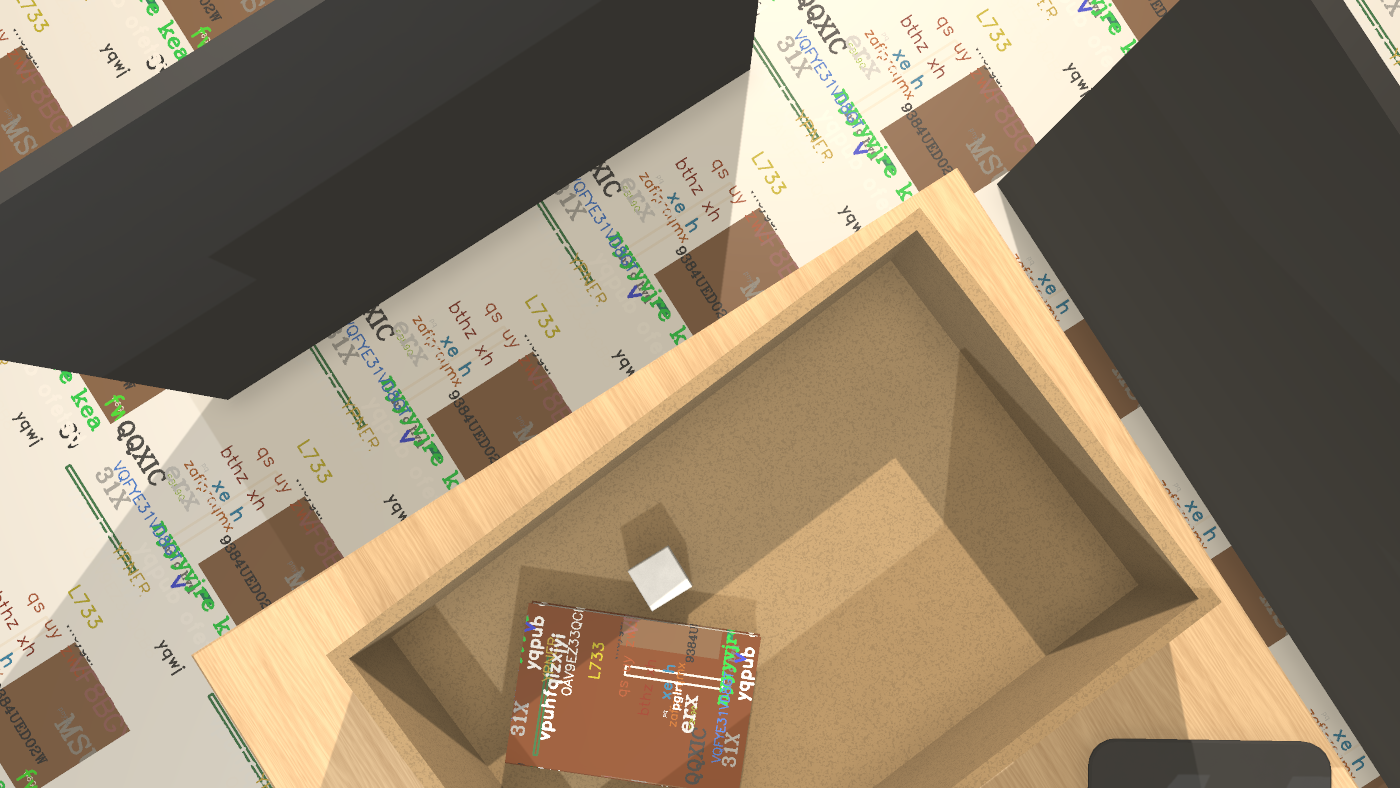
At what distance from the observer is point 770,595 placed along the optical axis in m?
1.793

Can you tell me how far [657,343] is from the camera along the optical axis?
2.711 metres

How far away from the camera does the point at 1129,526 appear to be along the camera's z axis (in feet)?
5.364

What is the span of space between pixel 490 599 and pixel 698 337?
0.306m

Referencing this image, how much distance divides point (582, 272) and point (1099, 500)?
118.1 centimetres

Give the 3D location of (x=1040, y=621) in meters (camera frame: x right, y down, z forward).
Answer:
(0.311, 0.208, 1.792)

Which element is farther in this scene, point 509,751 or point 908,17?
point 908,17

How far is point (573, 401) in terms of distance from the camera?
270.7 centimetres

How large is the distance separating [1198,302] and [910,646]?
0.611 m

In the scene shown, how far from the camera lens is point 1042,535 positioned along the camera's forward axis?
179.6cm

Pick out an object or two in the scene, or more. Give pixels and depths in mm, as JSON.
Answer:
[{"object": "book", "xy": [632, 698], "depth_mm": 1754}]

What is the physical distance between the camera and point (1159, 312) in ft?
7.655

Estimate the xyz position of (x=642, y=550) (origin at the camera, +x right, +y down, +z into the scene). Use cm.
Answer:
(-5.3, 14.3, 179.5)

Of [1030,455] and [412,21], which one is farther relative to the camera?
[1030,455]

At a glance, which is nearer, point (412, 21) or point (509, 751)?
point (412, 21)

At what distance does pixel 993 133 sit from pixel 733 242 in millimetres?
392

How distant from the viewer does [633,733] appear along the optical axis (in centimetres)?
175.2

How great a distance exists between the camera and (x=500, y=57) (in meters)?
1.881
